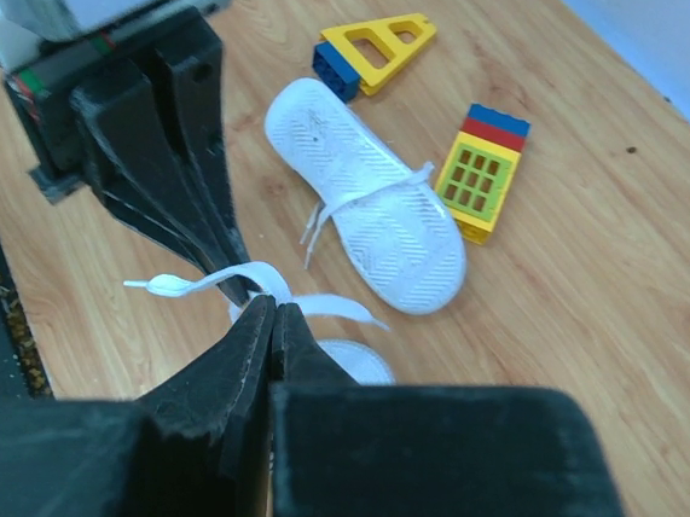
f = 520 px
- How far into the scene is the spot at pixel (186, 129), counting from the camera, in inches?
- 6.9 inches
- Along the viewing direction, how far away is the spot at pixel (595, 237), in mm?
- 537 millimeters
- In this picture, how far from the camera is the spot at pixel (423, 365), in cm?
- 47.9 centimeters
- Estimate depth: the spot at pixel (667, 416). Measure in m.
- 0.477 meters
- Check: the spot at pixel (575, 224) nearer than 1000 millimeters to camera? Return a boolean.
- true
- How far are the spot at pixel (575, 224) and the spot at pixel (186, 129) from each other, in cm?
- 46.3 centimeters
